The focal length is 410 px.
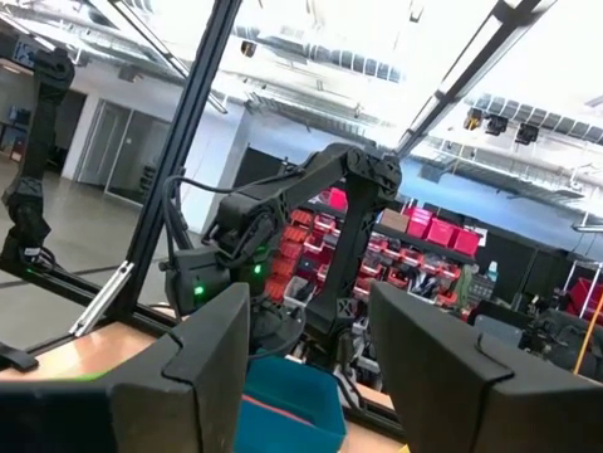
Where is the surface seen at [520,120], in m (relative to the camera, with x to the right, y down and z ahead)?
(1.996, -0.974, 3.862)

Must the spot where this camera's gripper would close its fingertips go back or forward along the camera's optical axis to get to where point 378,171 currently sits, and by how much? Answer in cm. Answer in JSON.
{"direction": "forward", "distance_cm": 52.2}

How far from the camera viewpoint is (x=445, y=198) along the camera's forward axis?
4819 millimetres

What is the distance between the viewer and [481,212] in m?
4.792

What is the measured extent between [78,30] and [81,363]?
17.494 feet

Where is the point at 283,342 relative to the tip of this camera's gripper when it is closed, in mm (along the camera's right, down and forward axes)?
(-27, 136, 430)

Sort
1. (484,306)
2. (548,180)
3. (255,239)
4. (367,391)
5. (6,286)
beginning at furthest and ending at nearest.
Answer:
(548,180) > (6,286) > (484,306) > (367,391) > (255,239)

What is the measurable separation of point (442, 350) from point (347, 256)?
59.5 cm

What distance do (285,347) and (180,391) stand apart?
0.499 meters

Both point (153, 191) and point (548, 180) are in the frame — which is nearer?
point (153, 191)

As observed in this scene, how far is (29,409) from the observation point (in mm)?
33

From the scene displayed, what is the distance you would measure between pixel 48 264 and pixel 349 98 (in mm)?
4273

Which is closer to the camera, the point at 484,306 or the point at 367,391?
the point at 367,391

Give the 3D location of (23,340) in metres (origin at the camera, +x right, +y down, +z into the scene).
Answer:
(-1.454, 0.594, 1.978)

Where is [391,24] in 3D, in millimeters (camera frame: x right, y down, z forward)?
(761, -1730, 3530)

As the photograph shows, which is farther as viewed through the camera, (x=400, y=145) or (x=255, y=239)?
(x=400, y=145)

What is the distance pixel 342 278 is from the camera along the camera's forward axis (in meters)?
0.663

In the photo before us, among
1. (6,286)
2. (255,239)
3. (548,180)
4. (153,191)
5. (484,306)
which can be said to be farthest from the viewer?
(548,180)

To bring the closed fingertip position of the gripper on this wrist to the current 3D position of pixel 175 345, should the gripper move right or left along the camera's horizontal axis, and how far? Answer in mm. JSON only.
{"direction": "left", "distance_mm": 23}

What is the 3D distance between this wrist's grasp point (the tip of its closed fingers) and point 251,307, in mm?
437

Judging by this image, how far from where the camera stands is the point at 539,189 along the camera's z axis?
472.8cm

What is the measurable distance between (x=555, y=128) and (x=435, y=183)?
131.8cm

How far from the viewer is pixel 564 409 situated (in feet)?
0.153

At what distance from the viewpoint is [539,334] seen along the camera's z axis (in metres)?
2.747

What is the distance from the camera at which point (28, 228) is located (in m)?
0.708

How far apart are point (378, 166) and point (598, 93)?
3.790 metres

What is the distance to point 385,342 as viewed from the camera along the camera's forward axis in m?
0.093
